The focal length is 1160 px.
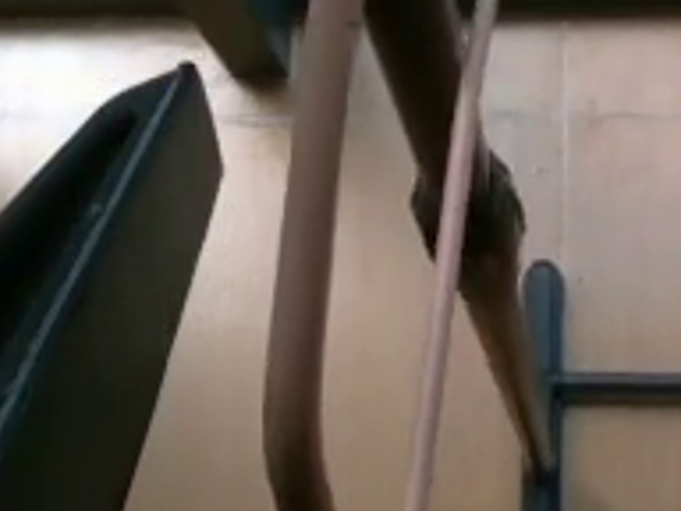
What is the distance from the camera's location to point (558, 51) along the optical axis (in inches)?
49.20

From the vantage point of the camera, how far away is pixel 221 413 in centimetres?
121.9

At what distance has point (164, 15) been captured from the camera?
1.37 metres

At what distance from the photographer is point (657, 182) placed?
118.2 cm

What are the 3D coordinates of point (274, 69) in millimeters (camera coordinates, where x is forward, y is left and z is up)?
(1279, 66, 203)

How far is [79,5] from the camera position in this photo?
137.3cm

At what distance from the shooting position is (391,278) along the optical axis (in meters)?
1.22

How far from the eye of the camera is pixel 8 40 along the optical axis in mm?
1396

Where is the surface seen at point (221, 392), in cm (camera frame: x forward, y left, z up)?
(122.5, 11.1, -13.4)

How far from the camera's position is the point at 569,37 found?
4.105 ft

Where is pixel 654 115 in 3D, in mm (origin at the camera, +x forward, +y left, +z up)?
(1203, -336, 150)

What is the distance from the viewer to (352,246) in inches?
48.69
